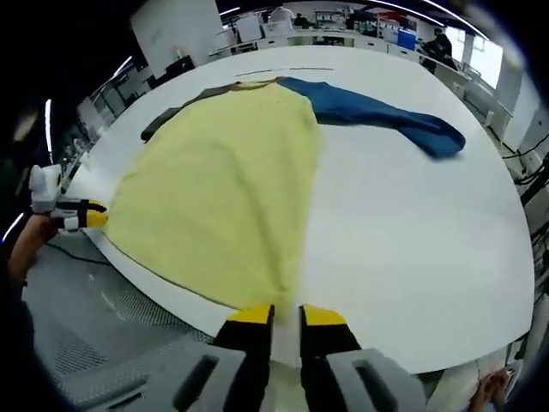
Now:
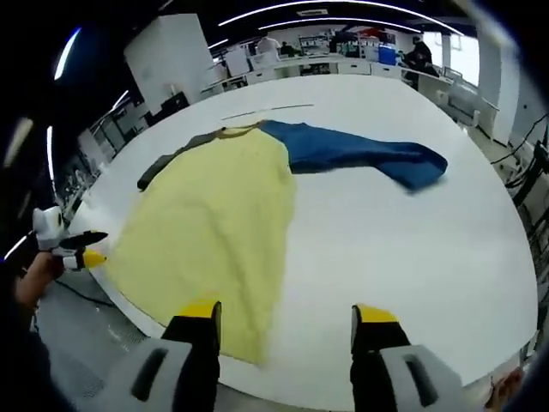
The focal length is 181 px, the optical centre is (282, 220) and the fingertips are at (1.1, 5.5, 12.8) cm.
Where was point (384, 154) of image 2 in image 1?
[407, 119]
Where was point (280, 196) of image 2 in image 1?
[306, 142]
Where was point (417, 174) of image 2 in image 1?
[438, 144]
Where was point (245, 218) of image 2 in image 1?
[268, 159]
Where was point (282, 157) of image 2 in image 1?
[306, 107]
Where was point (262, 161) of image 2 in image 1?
[284, 109]
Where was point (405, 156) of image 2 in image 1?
[426, 126]
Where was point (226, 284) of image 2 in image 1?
[244, 225]
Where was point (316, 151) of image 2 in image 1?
[341, 106]
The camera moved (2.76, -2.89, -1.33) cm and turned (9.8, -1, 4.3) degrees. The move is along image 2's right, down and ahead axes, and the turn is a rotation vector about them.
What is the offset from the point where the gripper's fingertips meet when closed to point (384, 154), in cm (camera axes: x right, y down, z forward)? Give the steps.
Same point in image 1: (407, 119)
Lens distortion: too large to triangulate
Depth by eye ≈ 22.1 cm
Right of the camera ≈ 14.8 cm
Down from the camera ≈ -9.7 cm
Offset = (right, down, depth) − fingertips = (14.8, -9.7, 22.1) − (1.1, 5.5, 12.8) = (13.7, -15.2, 9.3) cm
Is that point where the fingertips would close? no
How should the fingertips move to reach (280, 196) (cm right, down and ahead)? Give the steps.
Same point in image 1: (306, 142)
Lens distortion: too large to triangulate
Depth by eye ≈ 22.0 cm
Right of the camera = (x − centre x) × depth ÷ focal length = (280 − 282) × 22.0 ÷ 181 = -0.2 cm
Down from the camera = (y − centre y) × depth ÷ focal length = (196 − 220) × 22.0 ÷ 181 = -2.9 cm
Offset = (right, down, depth) − fingertips = (-0.2, -2.9, 22.0) − (1.1, 5.5, 12.8) = (-1.3, -8.4, 9.2) cm
Is that point where the fingertips would close? no
